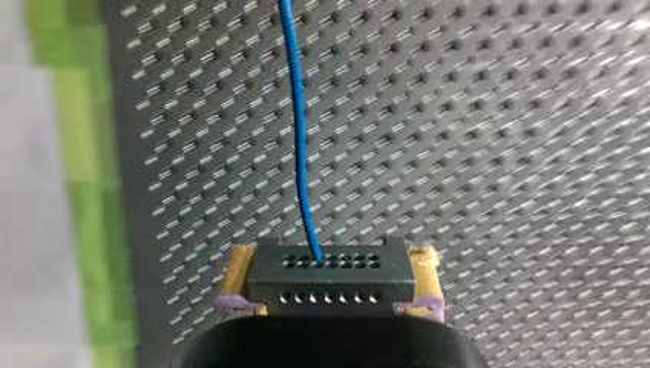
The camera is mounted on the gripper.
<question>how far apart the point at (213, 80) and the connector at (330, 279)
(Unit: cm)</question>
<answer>Roughly 24.1 cm in a straight line.</answer>
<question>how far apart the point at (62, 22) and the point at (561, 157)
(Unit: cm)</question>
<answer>Roughly 35.7 cm in a straight line.</answer>
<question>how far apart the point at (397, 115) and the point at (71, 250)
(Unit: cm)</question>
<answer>Roughly 27.7 cm in a straight line.</answer>
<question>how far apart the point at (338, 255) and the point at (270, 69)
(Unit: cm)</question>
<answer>Roughly 22.1 cm in a straight line.</answer>
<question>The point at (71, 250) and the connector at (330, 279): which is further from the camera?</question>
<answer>The point at (71, 250) is further.</answer>
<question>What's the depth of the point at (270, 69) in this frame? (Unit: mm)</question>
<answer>314 mm.</answer>
